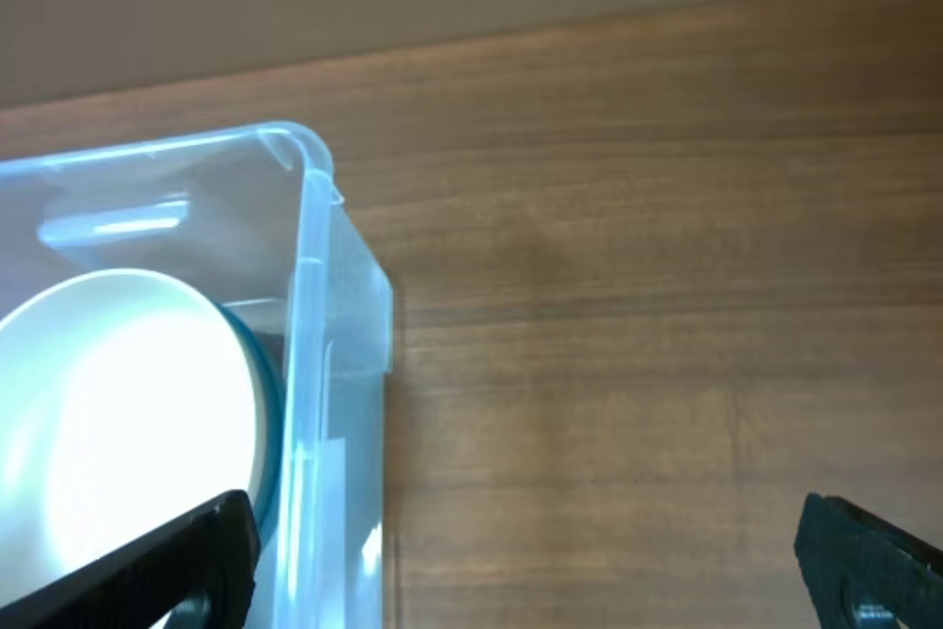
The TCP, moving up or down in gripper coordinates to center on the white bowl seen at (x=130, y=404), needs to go 4.5 inches down.
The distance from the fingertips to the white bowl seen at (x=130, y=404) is 13.2 inches.
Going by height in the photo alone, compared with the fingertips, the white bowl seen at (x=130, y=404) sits higher.
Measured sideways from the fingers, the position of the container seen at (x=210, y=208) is 6.9 inches left.
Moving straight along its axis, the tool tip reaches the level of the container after 8.6 inches.
